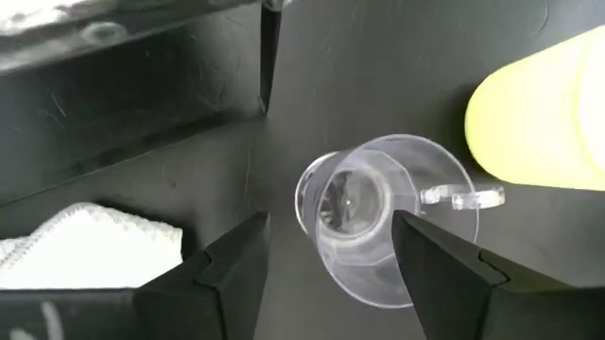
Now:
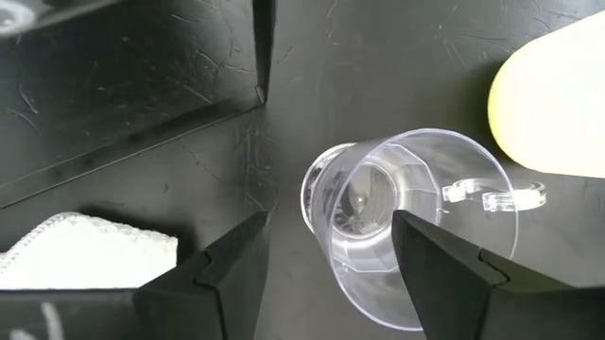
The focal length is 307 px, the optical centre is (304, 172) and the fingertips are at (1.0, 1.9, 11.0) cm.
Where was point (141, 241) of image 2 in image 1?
[149, 230]
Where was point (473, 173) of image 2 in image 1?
[443, 178]
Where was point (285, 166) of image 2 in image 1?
[281, 170]
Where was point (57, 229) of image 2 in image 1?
[73, 219]
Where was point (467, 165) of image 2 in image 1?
[439, 172]
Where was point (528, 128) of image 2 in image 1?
[498, 144]
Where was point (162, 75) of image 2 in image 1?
[175, 85]
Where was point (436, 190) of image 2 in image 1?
[415, 193]
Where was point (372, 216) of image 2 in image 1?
[360, 217]
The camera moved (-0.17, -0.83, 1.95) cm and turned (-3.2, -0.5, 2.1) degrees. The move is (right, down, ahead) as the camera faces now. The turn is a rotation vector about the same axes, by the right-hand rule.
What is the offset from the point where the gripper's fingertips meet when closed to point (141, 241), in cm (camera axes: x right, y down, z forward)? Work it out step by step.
Same point in image 1: (149, 230)
Lens distortion: small
Without the rotation = (149, 230) rotated by (3.2, 0.5, -2.1) degrees = (156, 218)
Disparity in y = 218 - 241 = -23 px
Pixels from centre = 218 - 172 = 46 px
Depth = (focal length * move down - pixels from centre * move ahead) / disparity = (307 * (-0.83) - 46 * 1.95) / (-23) = (-254.81 - 89.7) / (-23) = -344.51 / (-23) = 15.0 cm
Right of the camera = (x - centre x) * depth / focal length = (141 - 304) * 15.0 / 307 = -8.0 cm
Down from the camera = (y - centre y) * depth / focal length = (241 - 172) * 15.0 / 307 = 3.4 cm
Offset = (right, down, depth) - fingertips = (-8.0, 3.4, 15.0) - (1.0, 1.9, 11.0) = (-9.0, 1.5, 4.0) cm
Between the fingers? no
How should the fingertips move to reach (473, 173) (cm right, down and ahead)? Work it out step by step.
Same point in image 1: (443, 178)
Lens distortion: small
Without the rotation = (443, 178) rotated by (3.2, 0.5, -2.1) degrees = (446, 156)
Disparity in x = 446 - 473 = -27 px
Pixels from centre = 446 - 304 = 142 px
Depth = (focal length * move right - pixels from centre * move ahead) / disparity = (307 * (-0.17) - 142 * 1.95) / (-27) = (-52.19 - 276.9) / (-27) = -329.09 / (-27) = 12.2 cm
Right of the camera = (x - centre x) * depth / focal length = (473 - 304) * 12.2 / 307 = 6.7 cm
Down from the camera = (y - centre y) * depth / focal length = (173 - 172) * 12.2 / 307 = 0.0 cm
Offset = (right, down, depth) - fingertips = (6.7, 0.0, 12.2) - (1.0, 1.9, 11.0) = (5.7, -1.9, 1.2) cm
Between the fingers? no
